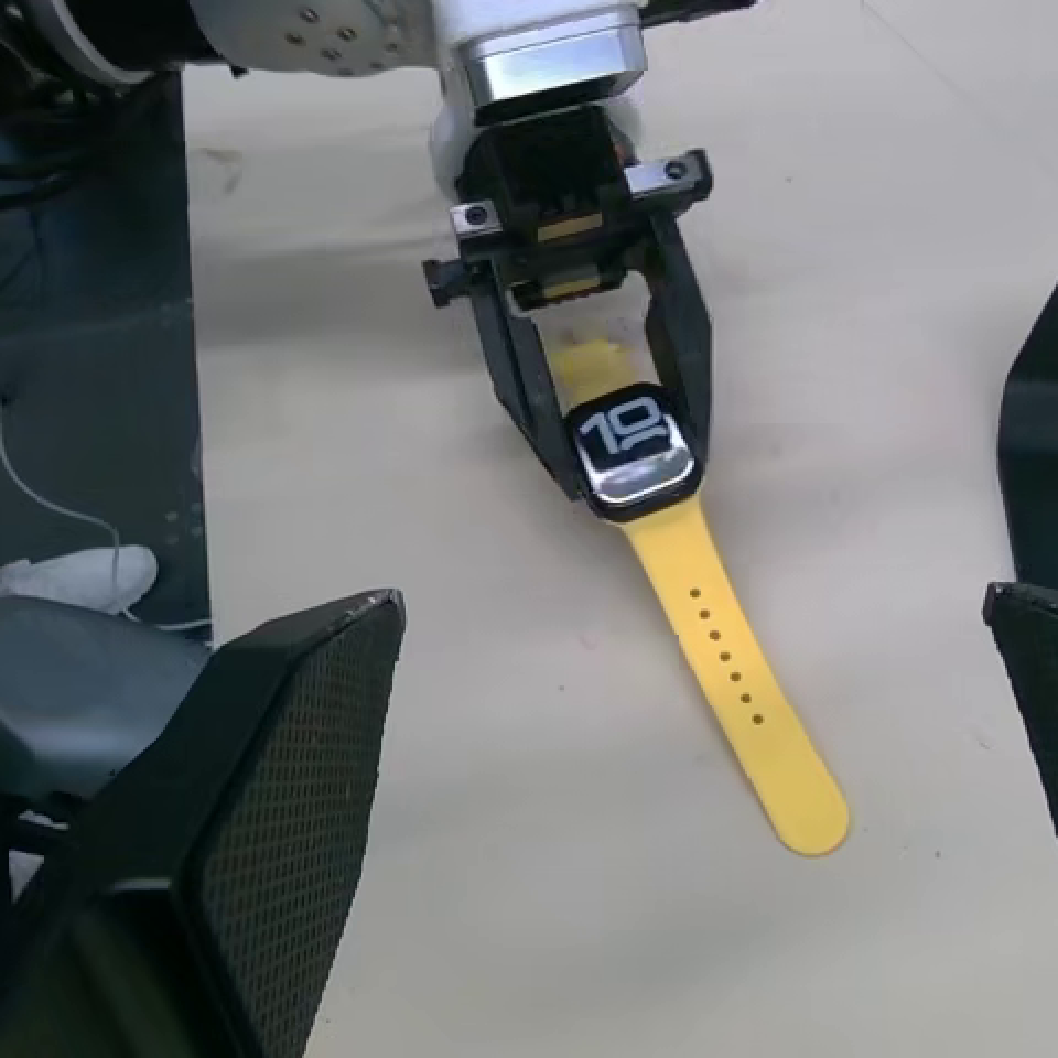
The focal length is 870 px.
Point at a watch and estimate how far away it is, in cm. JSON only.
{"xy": [640, 468], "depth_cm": 24.0}
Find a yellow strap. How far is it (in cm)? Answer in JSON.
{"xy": [675, 545], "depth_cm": 25.7}
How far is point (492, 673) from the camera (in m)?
0.248
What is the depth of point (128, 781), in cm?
6.3
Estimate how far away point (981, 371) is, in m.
0.324
